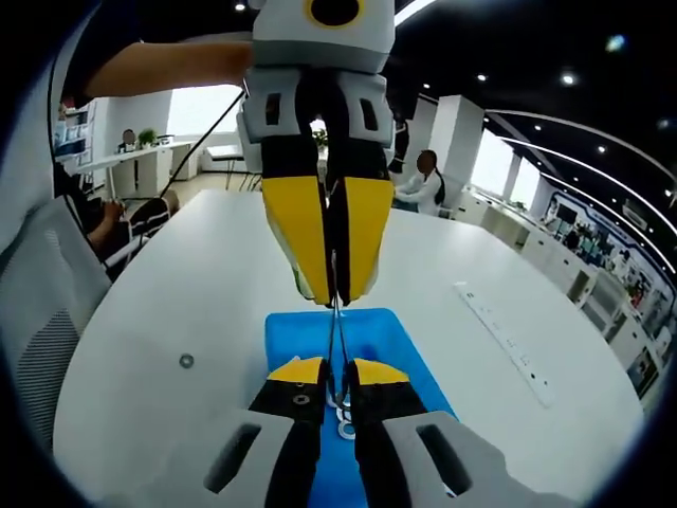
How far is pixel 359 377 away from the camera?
0.089 meters

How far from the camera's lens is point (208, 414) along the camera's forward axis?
4.99 inches

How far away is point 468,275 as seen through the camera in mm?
440

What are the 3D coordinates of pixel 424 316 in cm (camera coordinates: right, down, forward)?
(12.1, 8.2, 29.6)

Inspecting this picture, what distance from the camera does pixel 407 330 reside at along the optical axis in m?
0.267

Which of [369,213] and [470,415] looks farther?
[470,415]

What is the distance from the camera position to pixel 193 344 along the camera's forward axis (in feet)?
0.591

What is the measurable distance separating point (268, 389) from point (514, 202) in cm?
597.0

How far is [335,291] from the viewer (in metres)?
0.081

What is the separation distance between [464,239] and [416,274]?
41.0 centimetres

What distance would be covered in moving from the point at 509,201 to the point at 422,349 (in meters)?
6.079

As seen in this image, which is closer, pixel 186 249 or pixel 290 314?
pixel 290 314

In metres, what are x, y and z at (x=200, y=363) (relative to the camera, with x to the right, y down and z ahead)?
(-0.132, 0.099, 0.166)

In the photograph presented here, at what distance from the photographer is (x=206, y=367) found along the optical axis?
0.539 feet

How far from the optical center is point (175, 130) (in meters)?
3.090

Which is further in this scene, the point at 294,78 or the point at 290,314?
the point at 290,314

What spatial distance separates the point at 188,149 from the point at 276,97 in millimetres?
4362

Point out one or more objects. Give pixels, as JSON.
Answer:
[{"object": "thin steel tweezers", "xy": [334, 316]}]
